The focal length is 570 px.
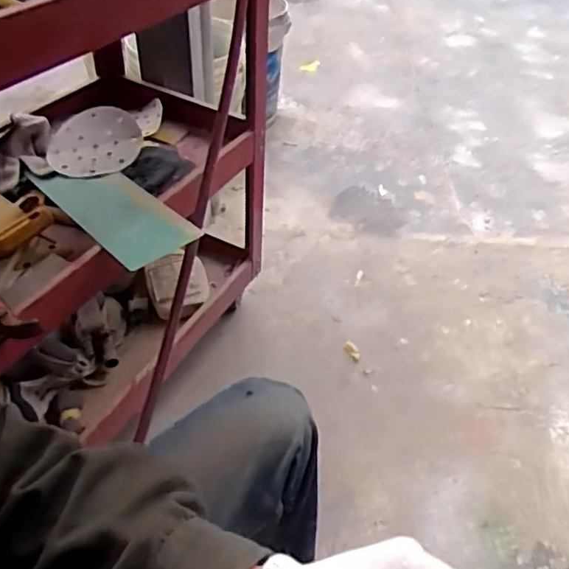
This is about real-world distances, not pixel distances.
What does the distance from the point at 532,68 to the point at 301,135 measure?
140.0 centimetres

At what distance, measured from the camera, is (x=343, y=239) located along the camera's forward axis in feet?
5.007

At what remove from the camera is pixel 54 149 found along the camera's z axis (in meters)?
0.874

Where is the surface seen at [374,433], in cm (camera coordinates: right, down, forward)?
(16.5, 27.1, 105.1)

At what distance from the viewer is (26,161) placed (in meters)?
0.841

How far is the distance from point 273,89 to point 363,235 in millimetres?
579

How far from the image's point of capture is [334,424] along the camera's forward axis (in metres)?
1.049

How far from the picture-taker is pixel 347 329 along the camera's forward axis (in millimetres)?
1270

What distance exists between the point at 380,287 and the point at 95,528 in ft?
3.593

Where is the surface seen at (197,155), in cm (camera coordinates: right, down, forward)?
(-14.9, -22.3, 98.8)

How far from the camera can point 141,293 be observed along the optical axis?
108.7 cm

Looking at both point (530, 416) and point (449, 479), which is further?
point (530, 416)

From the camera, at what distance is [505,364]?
1.227 m

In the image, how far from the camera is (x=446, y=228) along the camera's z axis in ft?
5.116

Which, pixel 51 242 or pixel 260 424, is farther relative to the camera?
pixel 51 242

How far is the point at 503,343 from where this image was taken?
50.12 inches

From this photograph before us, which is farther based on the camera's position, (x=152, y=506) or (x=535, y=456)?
(x=535, y=456)

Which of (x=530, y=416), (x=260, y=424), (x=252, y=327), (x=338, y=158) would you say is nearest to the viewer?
(x=260, y=424)

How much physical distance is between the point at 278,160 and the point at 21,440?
1.440 metres

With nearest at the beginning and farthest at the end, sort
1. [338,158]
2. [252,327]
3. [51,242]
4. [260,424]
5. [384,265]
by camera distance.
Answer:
[260,424] < [51,242] < [252,327] < [384,265] < [338,158]

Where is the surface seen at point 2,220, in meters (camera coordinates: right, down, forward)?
(-0.366, -0.085, 0.762)

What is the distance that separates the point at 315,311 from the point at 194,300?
31.8 cm

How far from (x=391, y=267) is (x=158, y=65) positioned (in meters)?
0.731
